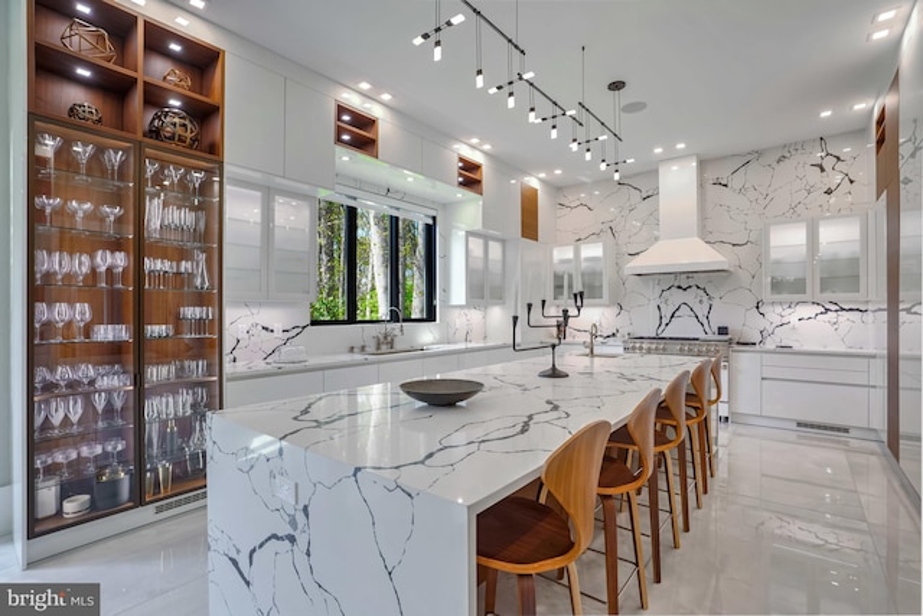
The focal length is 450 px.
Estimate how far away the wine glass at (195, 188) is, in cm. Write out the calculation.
Endpoints: (202, 170), (194, 204)
Real size: about 23.6 cm
Size in the image = sqrt((202 - 194)^2 + (204 - 170)^2) = 35 px
Depth = focal length * real size / size in the image = 450 * 23.6 / 35 = 303.4 cm
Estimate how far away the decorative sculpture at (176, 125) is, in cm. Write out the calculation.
Endpoints: (149, 121), (200, 133)
Real size: about 33.9 cm
Size in the image = sqrt((200 - 149)^2 + (133 - 121)^2) = 52 px
Depth = focal length * real size / size in the image = 450 * 33.9 / 52 = 293.4 cm
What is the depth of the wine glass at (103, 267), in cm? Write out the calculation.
Endpoints: (102, 248), (102, 287)
Real size: about 22.4 cm
Size in the image = 287 - 248 = 39 px
Depth = focal length * real size / size in the image = 450 * 22.4 / 39 = 258.5 cm
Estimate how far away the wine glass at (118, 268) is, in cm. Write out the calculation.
Endpoints: (120, 250), (117, 287)
Real size: about 21.9 cm
Size in the image = sqrt((120 - 117)^2 + (287 - 250)^2) = 37 px
Depth = focal length * real size / size in the image = 450 * 21.9 / 37 = 266.4 cm
